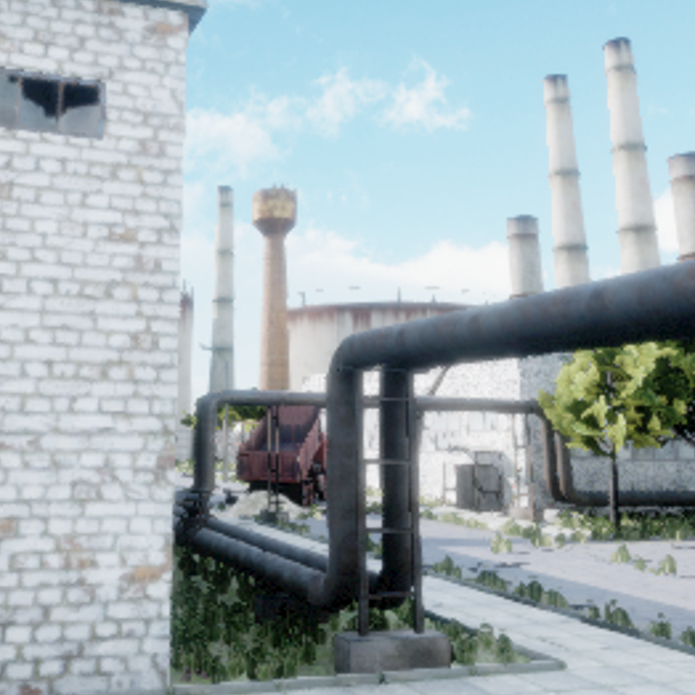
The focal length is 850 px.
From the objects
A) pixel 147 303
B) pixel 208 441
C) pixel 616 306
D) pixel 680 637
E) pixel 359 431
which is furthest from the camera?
pixel 208 441

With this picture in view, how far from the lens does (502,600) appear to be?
71.8ft

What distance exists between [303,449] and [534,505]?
10.7 meters

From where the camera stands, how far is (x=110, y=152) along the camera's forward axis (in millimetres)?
13427

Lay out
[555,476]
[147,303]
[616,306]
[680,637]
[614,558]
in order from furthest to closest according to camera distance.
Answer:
[555,476] > [614,558] > [680,637] > [147,303] > [616,306]

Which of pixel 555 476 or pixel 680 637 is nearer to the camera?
pixel 680 637

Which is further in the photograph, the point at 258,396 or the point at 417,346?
the point at 258,396

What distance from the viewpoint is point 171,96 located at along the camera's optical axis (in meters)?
14.0

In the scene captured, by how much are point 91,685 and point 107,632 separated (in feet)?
2.37

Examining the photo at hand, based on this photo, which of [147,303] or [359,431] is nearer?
[147,303]

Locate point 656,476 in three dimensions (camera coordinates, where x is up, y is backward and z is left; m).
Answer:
(-5.88, -47.28, -14.97)

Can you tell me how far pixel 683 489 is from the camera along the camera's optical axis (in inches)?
1888

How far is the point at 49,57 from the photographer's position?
1306cm

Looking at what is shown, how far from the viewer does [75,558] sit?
12773 millimetres

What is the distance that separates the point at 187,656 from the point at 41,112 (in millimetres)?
11347

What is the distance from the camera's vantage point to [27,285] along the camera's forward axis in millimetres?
12680

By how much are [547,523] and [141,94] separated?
106 ft

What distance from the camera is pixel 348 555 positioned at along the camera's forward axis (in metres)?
15.0

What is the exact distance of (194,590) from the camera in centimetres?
1932

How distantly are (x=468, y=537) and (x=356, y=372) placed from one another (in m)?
21.4

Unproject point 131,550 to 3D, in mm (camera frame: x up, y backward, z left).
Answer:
(-2991, -13159, 3361)

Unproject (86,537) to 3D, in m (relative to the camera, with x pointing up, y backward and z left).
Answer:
(-2.77, -12.86, 3.99)

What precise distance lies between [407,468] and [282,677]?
3950mm
